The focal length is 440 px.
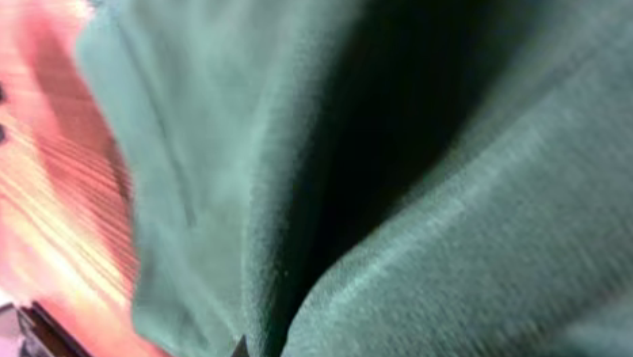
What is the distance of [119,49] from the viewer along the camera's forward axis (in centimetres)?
21.5

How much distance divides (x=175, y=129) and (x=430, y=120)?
12.8 centimetres

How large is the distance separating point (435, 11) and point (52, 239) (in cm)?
40.7

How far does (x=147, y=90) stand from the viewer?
215 millimetres

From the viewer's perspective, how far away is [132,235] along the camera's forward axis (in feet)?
0.970

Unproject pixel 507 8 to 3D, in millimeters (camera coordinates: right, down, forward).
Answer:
(51, -46, 122)

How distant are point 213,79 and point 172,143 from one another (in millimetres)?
47

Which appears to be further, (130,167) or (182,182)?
(130,167)

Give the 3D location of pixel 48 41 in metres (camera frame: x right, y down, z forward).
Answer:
(-0.192, -0.098, 0.302)

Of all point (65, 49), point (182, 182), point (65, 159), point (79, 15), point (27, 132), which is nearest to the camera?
point (182, 182)

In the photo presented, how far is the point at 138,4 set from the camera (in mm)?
198

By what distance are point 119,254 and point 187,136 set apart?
0.509 ft

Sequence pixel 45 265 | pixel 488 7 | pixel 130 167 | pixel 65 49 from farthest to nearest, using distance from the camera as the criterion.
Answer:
pixel 45 265, pixel 65 49, pixel 130 167, pixel 488 7

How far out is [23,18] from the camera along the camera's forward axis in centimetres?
31.8

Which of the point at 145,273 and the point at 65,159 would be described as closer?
the point at 145,273

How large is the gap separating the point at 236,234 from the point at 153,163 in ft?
0.209

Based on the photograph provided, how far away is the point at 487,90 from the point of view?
12.9cm

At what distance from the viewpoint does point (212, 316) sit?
23.4 cm

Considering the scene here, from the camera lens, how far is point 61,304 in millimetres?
433

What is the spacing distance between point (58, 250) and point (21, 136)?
0.361ft

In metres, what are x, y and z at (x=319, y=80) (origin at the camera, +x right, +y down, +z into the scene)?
(0.001, -0.028, 0.126)

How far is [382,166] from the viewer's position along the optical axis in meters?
0.144

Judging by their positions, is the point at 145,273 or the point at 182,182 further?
the point at 145,273
